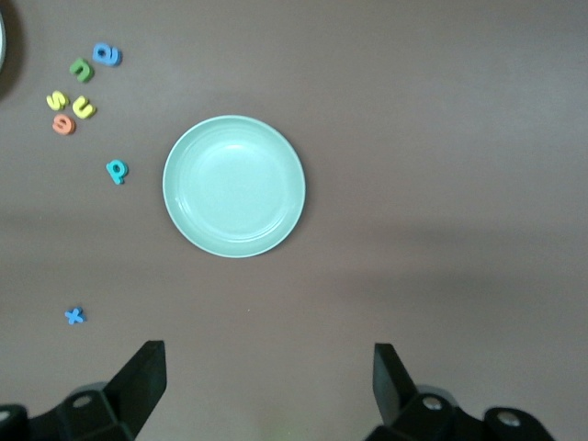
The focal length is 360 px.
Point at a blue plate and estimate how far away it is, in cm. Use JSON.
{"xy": [233, 175], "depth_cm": 50.8}
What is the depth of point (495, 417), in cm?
9.7
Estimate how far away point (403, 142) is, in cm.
50.0
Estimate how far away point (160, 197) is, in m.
0.52
